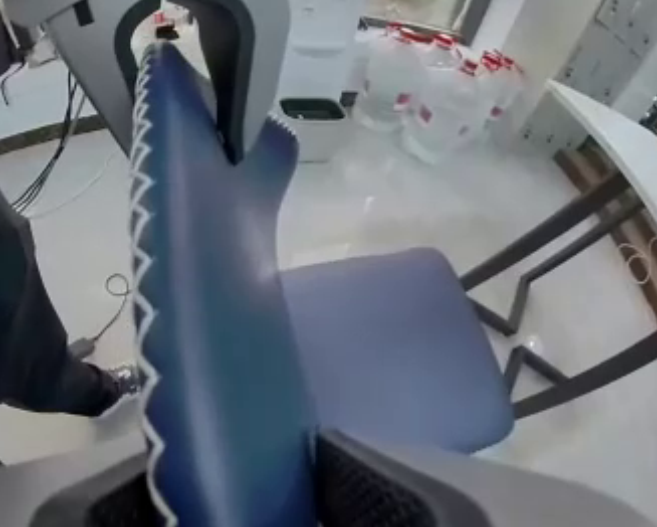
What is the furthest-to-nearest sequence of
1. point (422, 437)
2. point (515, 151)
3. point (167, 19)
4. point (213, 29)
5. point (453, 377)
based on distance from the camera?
point (515, 151), point (167, 19), point (453, 377), point (422, 437), point (213, 29)

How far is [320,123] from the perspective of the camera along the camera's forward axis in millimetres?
1171

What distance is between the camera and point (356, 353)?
18.80 inches

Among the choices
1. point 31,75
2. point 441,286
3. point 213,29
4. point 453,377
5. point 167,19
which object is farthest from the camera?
point 167,19

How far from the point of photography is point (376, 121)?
60.99 inches

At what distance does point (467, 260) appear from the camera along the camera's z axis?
128.3 cm

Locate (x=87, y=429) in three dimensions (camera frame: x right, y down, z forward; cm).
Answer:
(-65.8, 47.6, 60.9)

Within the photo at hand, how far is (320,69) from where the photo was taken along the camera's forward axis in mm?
1138

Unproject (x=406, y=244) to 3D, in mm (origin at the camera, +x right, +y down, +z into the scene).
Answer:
(318, -77, 1243)

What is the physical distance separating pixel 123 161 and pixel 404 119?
4.511ft

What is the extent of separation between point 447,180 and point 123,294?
60.82 inches

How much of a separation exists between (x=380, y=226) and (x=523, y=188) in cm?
109.2

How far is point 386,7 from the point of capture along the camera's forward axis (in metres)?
1.562

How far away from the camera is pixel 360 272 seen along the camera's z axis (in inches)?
21.94

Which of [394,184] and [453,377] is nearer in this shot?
[453,377]

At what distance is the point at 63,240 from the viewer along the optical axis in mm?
853

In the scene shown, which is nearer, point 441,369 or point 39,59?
point 441,369

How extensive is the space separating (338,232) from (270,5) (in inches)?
42.69

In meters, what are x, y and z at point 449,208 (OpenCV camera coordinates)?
(0.572, -0.259, 1.427)

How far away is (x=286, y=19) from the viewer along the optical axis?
0.120 m

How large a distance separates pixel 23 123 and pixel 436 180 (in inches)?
81.69

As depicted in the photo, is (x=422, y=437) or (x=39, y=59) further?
(x=39, y=59)

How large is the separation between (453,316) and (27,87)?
70.31 inches
